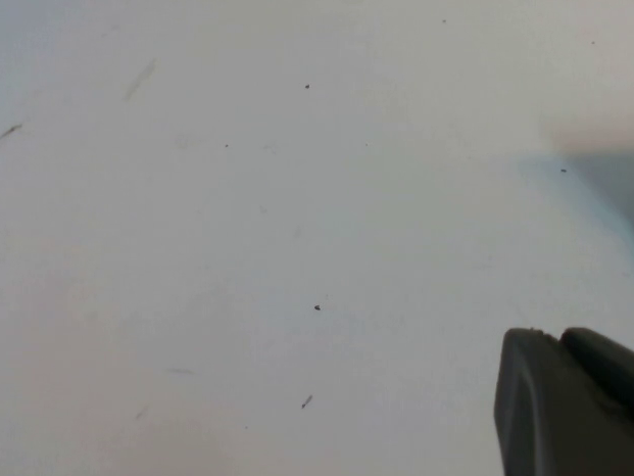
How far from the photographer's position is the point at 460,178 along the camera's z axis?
37.1cm

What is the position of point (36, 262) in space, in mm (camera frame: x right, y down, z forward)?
(-158, 14, 350)

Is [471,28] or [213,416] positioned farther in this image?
[471,28]

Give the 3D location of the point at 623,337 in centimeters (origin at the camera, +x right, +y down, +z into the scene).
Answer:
(14.0, 4.6, 28.5)

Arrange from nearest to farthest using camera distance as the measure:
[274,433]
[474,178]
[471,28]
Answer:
1. [274,433]
2. [474,178]
3. [471,28]

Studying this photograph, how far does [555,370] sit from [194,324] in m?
0.242

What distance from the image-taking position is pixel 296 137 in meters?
0.416

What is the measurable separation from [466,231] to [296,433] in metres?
0.145

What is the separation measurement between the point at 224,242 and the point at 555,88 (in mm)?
259

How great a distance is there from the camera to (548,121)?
40.8cm

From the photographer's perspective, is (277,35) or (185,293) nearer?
(185,293)

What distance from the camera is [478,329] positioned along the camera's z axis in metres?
0.295

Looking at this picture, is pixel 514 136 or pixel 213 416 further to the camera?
pixel 514 136

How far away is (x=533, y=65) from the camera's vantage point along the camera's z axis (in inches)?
18.15

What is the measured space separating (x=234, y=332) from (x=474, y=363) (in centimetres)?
11.6

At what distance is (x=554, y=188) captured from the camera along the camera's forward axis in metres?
0.361

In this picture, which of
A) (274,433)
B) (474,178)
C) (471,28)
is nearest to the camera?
(274,433)

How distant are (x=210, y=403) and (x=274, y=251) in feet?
0.305

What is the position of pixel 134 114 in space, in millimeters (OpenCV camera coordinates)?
(-131, -88, 443)

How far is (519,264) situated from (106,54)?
37.1 cm

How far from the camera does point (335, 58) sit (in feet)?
1.622

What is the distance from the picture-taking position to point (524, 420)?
0.100 metres

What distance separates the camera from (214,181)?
0.385 meters
